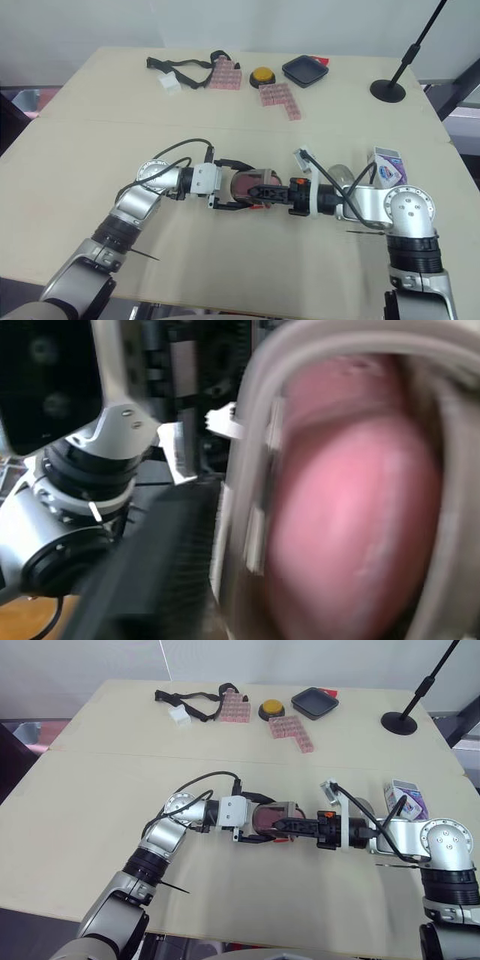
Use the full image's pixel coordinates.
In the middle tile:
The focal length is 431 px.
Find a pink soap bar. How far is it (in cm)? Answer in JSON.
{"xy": [354, 522], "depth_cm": 5.9}
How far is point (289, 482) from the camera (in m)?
0.07
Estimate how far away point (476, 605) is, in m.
0.06
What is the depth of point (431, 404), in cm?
6.5
